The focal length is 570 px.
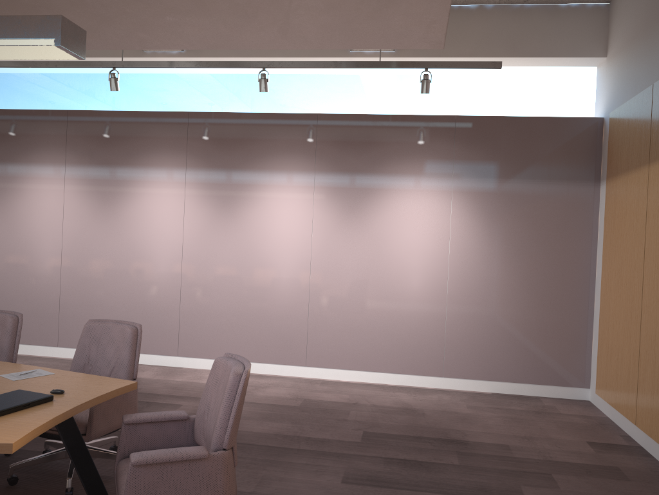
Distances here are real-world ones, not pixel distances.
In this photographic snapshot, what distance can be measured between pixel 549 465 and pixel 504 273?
2445mm

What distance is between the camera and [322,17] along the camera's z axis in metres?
3.88

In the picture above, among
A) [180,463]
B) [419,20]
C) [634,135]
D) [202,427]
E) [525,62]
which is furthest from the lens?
[525,62]

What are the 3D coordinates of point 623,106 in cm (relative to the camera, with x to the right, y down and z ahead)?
(285, -137, 553)

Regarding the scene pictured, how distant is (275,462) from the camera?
404 centimetres

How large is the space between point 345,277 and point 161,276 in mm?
2210

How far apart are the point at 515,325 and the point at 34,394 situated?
492 cm

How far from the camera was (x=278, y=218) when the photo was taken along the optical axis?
663cm

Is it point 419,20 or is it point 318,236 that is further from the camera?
point 318,236

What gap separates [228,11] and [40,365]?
479 cm

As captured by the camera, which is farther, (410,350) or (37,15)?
(410,350)

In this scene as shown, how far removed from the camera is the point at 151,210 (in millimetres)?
6849

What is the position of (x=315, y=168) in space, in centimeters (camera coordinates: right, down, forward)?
(-17, -91, 656)

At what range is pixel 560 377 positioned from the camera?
6183mm

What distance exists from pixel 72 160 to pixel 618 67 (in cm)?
623

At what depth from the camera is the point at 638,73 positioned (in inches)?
205

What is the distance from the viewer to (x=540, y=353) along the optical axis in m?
6.21

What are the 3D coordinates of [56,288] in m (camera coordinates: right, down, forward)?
(-3.36, 0.50, 7.03)

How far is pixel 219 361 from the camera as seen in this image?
2.99 m

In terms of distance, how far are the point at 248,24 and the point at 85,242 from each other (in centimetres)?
407

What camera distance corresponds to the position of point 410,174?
6407 millimetres

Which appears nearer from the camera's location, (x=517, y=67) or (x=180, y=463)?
(x=180, y=463)

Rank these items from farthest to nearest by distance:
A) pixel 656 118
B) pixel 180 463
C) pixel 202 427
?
1. pixel 656 118
2. pixel 202 427
3. pixel 180 463
